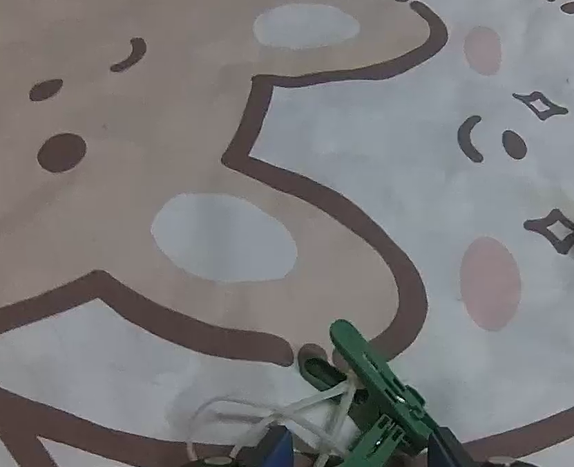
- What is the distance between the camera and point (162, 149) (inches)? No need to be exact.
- Somewhere near 10 in.
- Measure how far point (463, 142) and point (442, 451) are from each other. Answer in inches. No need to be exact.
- Somewhere around 7 in.
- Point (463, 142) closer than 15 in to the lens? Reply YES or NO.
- YES
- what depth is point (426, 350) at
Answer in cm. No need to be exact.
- 19 cm from the camera.
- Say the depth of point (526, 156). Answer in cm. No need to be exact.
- The camera is 26 cm from point (526, 156).
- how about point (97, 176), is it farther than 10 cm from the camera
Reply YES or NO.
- YES
